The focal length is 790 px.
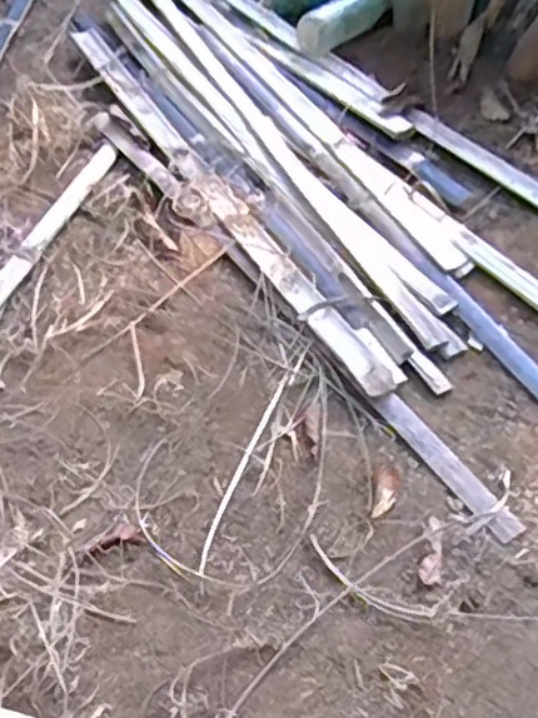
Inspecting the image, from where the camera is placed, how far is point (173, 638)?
29.43 inches

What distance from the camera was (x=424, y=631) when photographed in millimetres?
779

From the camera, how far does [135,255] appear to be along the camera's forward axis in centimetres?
112.1

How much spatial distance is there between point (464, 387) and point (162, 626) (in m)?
0.48

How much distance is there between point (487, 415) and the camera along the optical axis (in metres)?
0.98

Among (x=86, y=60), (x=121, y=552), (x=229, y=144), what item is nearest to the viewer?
(x=121, y=552)

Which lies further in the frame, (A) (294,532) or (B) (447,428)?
(B) (447,428)

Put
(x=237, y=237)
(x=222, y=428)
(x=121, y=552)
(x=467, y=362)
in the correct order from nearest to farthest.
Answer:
(x=121, y=552) < (x=222, y=428) < (x=467, y=362) < (x=237, y=237)

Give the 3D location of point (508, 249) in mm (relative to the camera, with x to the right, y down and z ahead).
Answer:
(314, -137, 1150)

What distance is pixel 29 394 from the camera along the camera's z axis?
0.94 meters

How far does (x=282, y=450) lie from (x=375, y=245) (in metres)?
0.34

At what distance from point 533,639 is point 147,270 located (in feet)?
2.17

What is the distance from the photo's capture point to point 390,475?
0.91 m

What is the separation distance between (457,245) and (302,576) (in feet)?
1.75

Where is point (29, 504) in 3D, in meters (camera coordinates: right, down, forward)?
(-0.257, 0.155, 0.819)

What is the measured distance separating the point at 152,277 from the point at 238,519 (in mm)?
394

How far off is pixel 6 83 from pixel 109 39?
0.20m

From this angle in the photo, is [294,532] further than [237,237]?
No

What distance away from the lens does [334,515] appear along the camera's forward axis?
86.4 cm

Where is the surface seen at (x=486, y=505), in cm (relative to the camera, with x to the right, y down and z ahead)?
(23.3, 16.2, 87.9)

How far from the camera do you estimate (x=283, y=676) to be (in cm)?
73.1

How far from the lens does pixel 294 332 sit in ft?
3.36
